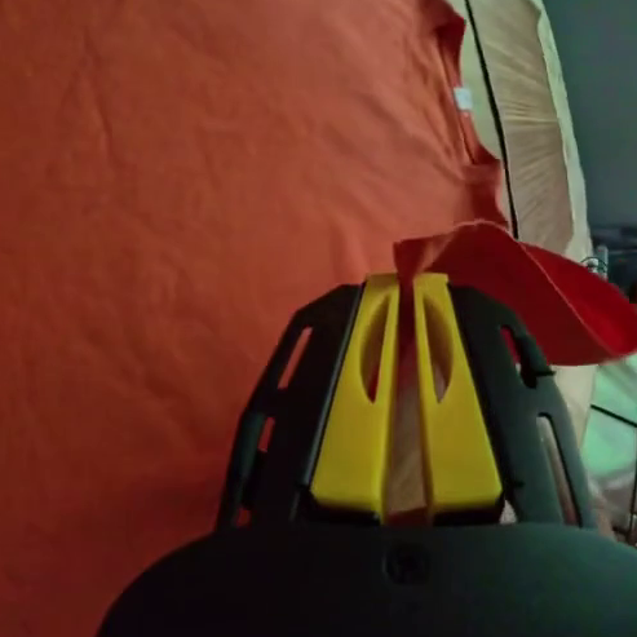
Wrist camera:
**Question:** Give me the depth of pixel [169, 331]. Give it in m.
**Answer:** 0.171 m

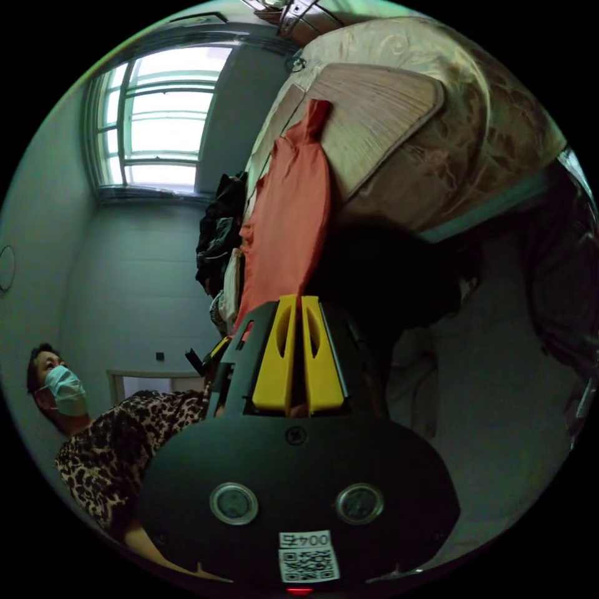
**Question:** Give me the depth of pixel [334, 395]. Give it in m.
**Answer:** 0.061 m

